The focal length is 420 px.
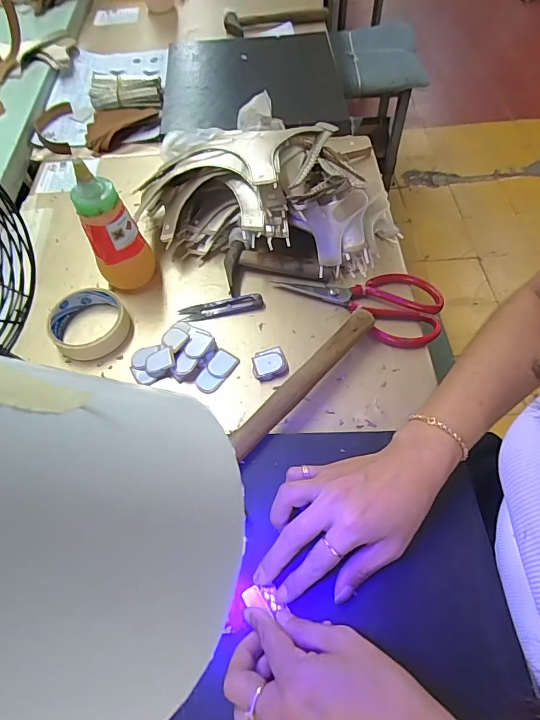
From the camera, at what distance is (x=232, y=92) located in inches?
28.40

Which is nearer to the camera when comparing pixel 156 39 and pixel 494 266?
pixel 156 39

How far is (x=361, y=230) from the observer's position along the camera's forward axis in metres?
0.509

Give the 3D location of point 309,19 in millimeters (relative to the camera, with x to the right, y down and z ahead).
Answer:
(78, -679, 853)

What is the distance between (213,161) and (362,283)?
224 mm

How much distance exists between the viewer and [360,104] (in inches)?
55.02

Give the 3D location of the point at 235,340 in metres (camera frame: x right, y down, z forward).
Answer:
(-0.039, -0.022, 0.479)

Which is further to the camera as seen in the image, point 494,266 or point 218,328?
point 494,266

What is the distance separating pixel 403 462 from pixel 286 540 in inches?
4.32

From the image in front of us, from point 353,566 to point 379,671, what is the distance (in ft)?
0.257

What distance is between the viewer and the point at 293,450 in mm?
392

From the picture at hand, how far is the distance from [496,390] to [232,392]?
9.71 inches

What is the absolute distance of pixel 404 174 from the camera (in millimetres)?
1707

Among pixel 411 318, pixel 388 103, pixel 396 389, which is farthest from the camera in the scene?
pixel 388 103

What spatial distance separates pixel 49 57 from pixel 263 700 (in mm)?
1002

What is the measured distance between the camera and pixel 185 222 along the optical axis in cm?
54.4

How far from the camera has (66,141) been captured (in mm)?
706

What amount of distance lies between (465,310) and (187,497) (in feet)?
4.714

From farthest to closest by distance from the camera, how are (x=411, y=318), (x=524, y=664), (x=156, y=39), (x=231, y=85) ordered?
(x=156, y=39)
(x=231, y=85)
(x=411, y=318)
(x=524, y=664)

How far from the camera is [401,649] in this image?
0.308m

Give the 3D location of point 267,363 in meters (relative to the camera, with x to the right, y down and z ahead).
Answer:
(-0.003, 0.004, 0.457)

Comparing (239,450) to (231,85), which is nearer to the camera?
(239,450)

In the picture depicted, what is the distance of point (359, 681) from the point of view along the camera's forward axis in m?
0.244
